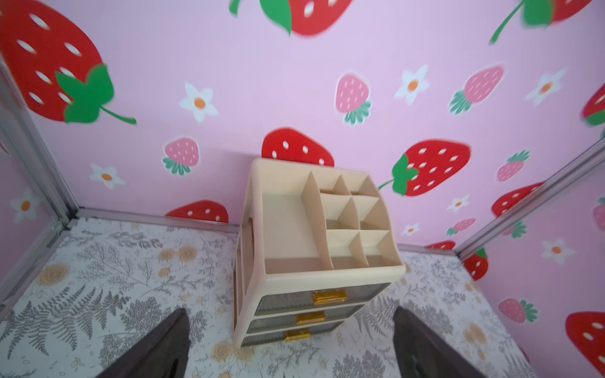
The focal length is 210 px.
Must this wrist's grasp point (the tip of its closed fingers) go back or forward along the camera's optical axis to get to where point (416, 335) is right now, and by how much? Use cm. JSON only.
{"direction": "back", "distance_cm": 2.3}

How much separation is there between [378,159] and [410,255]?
14.76 inches

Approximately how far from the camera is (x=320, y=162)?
483 millimetres

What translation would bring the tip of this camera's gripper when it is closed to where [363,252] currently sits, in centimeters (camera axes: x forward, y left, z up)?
(18.7, -9.2, -2.0)

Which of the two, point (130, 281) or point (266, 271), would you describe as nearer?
point (266, 271)

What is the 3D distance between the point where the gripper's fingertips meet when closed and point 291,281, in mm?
138

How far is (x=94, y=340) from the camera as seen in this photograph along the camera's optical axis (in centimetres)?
33.3

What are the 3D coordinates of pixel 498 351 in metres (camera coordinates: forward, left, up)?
(0.545, -0.530, -0.374)

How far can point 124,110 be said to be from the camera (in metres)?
0.36

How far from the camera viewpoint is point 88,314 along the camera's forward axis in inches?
13.85

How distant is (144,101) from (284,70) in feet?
0.78

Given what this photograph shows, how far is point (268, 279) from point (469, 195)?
0.66m

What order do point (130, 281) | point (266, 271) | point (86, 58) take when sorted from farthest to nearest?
point (130, 281)
point (86, 58)
point (266, 271)

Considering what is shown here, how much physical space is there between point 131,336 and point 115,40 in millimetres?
427

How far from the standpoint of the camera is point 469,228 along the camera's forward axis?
28.25 inches

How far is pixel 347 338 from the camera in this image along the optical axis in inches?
17.32

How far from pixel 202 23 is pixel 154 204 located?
385mm

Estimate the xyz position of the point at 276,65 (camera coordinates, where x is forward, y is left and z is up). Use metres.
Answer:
(0.343, 0.030, 0.198)

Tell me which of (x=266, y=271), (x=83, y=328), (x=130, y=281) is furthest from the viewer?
(x=130, y=281)

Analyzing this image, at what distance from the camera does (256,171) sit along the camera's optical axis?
11.20 inches

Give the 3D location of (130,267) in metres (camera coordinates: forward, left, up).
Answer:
(0.419, 0.324, -0.132)

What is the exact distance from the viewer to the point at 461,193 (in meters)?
0.60

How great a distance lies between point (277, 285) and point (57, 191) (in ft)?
1.71

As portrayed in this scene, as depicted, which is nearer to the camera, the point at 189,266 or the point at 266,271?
the point at 266,271

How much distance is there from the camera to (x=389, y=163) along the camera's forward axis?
0.51m

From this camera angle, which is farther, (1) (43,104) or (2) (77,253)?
(2) (77,253)

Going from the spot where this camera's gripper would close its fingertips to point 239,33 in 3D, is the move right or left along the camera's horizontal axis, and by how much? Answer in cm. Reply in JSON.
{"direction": "left", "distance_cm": 8.1}
